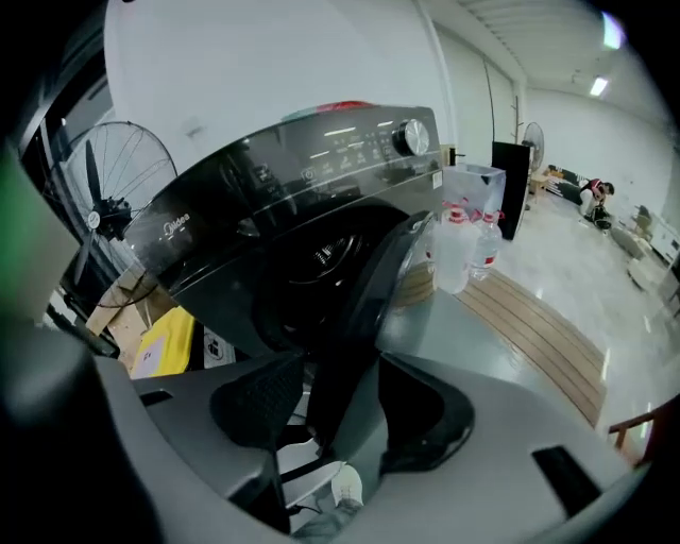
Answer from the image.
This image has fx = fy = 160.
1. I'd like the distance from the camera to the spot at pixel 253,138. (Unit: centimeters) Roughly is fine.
14 centimeters.
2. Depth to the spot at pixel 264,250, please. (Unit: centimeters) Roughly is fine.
22 centimeters.
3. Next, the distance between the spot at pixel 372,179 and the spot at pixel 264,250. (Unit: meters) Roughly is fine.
0.19 meters.
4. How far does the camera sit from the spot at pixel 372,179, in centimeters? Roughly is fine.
22 centimeters.
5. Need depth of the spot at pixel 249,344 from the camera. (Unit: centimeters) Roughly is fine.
31 centimeters.
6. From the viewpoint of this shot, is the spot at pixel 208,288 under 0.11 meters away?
No.
